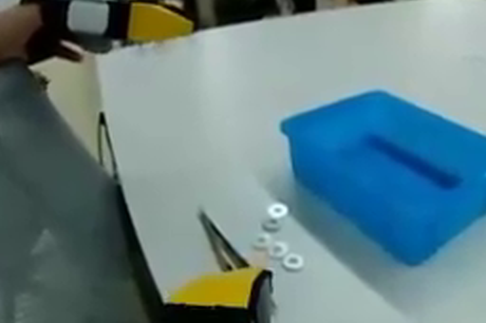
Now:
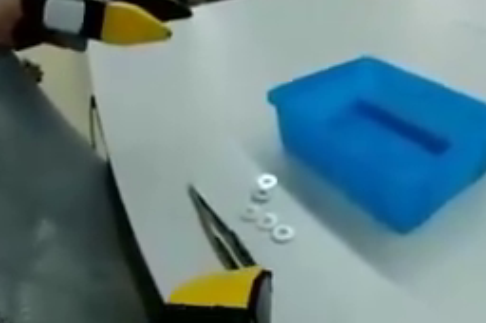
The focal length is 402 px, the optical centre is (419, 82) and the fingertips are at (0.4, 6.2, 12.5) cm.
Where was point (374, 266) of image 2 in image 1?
[384, 297]
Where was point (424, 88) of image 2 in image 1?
[434, 123]
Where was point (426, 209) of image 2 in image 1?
[435, 243]
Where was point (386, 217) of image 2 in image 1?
[395, 249]
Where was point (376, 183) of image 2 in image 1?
[386, 215]
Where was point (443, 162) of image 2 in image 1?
[453, 197]
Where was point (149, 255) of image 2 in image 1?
[155, 273]
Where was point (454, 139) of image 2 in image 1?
[464, 175]
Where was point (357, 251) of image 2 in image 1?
[367, 282]
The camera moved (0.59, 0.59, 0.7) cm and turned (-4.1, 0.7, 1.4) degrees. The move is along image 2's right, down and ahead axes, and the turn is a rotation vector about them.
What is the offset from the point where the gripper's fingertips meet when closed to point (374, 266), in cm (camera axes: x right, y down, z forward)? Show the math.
In image 1: (384, 297)
Lens distortion: large, but it has little effect on this depth
With the camera's turn undone = (384, 297) rotated by (4.1, -0.7, -1.4) degrees = (385, 262)
Shift in x = 385 − 374 = 11 px
Pixels from centre = 385 − 419 = -34 px
Depth = (focal length × move right − pixels from centre × move ahead) / shift = (402 × 0.59 − (-34) × 0.7) / 11 = (237.18 − (-23.8)) / 11 = 260.98 / 11 = 23.7 cm
Right of the camera ≈ -2.8 cm
Down from the camera ≈ 11.8 cm
Offset = (right, down, depth) − fingertips = (-2.8, 11.8, 23.7) − (0.4, 6.2, 12.5) = (-3.2, 5.6, 11.2) cm
If I closed now, would that point be between the fingertips? no
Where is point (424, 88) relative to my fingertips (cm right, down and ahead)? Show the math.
In image 1: (434, 123)
Lens distortion: small
With the camera's turn undone = (434, 123) rotated by (4.1, -0.7, -1.4) degrees = (430, 94)
Shift in x = 430 − 424 = 6 px, too small to triangulate
Depth ≈ 35.6 cm
Right of the camera = (x − centre x) × depth / focal length = (424 − 419) × 35.6 / 402 = 0.4 cm
Down from the camera = (y − centre y) × depth / focal length = (88 − 82) × 35.6 / 402 = 0.5 cm
Offset = (right, down, depth) − fingertips = (0.4, 0.5, 35.6) − (0.4, 6.2, 12.5) = (0.0, -5.7, 23.1) cm
If I closed now, would that point be between the fingertips? no
